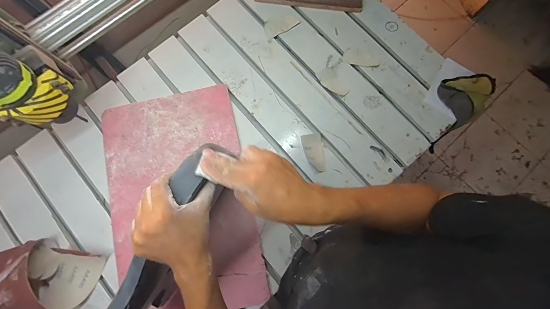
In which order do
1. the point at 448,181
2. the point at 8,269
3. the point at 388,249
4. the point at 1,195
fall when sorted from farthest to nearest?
the point at 448,181, the point at 1,195, the point at 8,269, the point at 388,249

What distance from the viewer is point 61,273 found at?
606 millimetres

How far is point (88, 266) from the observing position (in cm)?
61.8

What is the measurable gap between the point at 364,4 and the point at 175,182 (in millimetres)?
721

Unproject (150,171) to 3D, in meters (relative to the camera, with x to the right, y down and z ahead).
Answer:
(-0.311, 0.043, 0.661)

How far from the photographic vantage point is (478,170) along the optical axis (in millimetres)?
1433

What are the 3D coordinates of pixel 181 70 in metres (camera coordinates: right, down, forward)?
(-0.257, -0.232, 0.728)

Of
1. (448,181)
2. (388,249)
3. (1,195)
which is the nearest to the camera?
(388,249)

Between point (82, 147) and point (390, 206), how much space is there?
73.0cm

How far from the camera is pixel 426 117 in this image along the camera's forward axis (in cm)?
69.7

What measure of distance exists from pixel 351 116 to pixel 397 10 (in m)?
1.474

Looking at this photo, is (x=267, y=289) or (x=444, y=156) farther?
(x=444, y=156)

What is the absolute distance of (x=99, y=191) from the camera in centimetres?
66.1

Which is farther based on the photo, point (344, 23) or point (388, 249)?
point (344, 23)

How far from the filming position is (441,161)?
1.440 metres

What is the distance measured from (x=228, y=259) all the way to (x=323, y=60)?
56.7cm

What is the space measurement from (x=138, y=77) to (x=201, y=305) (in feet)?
2.024

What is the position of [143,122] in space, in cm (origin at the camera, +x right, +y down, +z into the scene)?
(-33.9, -8.2, 68.4)

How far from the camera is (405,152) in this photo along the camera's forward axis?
2.215ft

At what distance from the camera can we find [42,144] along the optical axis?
0.683 m

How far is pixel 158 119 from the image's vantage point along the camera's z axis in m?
0.686

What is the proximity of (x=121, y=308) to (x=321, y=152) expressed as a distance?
501 millimetres
